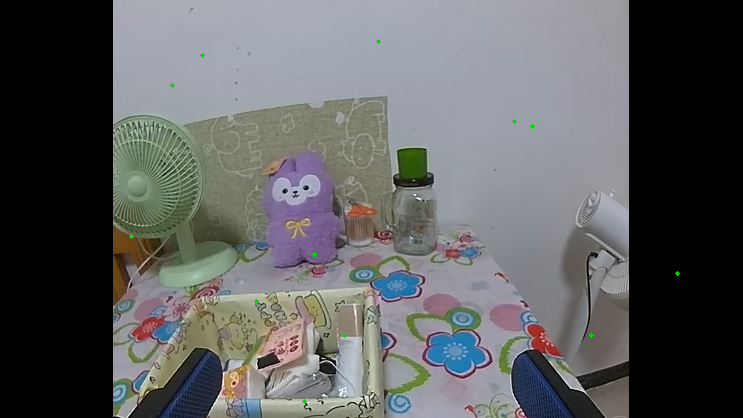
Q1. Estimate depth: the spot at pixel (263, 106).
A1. approximately 663mm

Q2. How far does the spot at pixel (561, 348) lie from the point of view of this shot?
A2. approximately 892mm

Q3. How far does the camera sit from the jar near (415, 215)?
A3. approximately 600mm

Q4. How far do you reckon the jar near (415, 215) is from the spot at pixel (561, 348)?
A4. approximately 709mm

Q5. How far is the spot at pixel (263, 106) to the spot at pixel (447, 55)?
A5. approximately 380mm

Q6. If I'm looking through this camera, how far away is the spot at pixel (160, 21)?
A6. approximately 580mm

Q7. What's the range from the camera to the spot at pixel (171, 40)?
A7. approximately 598mm

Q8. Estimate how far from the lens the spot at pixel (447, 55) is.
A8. approximately 651mm

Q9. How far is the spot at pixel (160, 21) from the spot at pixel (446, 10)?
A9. approximately 599mm

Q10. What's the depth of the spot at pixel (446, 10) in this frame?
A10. approximately 621mm

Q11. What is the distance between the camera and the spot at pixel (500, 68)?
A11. approximately 660mm

